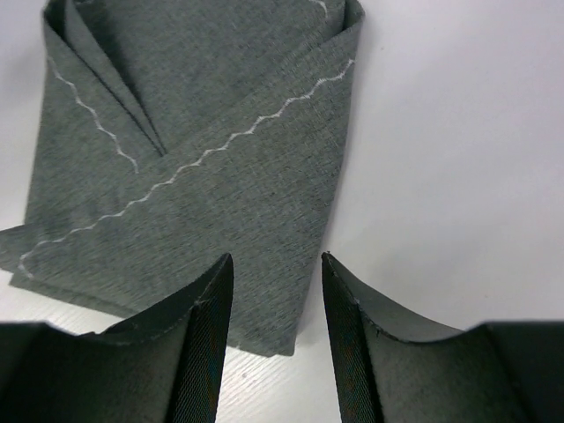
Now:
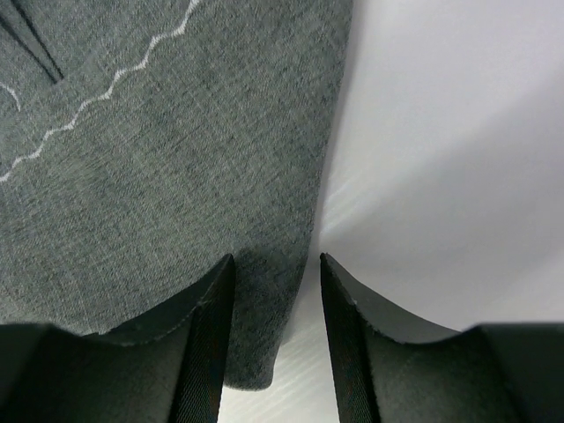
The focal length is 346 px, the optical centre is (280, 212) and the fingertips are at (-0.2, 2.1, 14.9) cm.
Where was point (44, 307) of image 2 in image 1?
[142, 299]
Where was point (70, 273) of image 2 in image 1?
[158, 276]
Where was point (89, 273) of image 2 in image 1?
[171, 277]
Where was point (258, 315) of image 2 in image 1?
[287, 307]
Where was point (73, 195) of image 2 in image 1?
[164, 224]
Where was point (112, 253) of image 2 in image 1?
[187, 263]
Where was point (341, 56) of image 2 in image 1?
[342, 151]
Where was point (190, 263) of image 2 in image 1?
[238, 271]
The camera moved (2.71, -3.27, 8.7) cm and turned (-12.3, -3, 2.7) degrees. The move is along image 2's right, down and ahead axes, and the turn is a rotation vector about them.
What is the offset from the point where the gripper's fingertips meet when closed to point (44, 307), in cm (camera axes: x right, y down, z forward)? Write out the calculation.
In image 1: (142, 299)
Lens distortion: small
Without the rotation = (142, 299) rotated by (12.3, 3, -2.7) degrees = (169, 228)
Disparity in x = 169 − 44 = 125 px
Pixels from centre = 169 − 280 = -111 px
Depth = (focal length × move right − pixels from centre × move ahead) / disparity = (346 × 2.71 − (-111) × 8.7) / 125 = (937.66 − (-965.7)) / 125 = 1903.36 / 125 = 15.2 cm
Right of the camera = (x − centre x) × depth / focal length = (44 − 280) × 15.2 / 346 = -10.4 cm
Down from the camera = (y − centre y) × depth / focal length = (307 − 212) × 15.2 / 346 = 4.2 cm
From the fingertips = (right, down, depth) − fingertips = (-10.4, 4.2, 15.2) − (-0.2, 2.1, 14.9) = (-10.2, 2.1, 0.3) cm
Between the fingers? no
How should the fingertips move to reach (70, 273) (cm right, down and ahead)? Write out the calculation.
In image 1: (158, 276)
Lens distortion: small
Without the rotation = (158, 276) rotated by (12.3, 3, -2.7) degrees = (181, 206)
Disparity in x = 181 − 70 = 111 px
Pixels from centre = 181 − 280 = -99 px
Depth = (focal length × move right − pixels from centre × move ahead) / disparity = (346 × 2.71 − (-99) × 8.7) / 111 = (937.66 − (-861.3)) / 111 = 1798.96 / 111 = 16.2 cm
Right of the camera ≈ -10.0 cm
Down from the camera ≈ 2.9 cm
From the fingertips = (right, down, depth) − fingertips = (-10.0, 2.9, 16.2) − (-0.2, 2.1, 14.9) = (-9.8, 0.8, 1.3) cm
Between the fingers? no
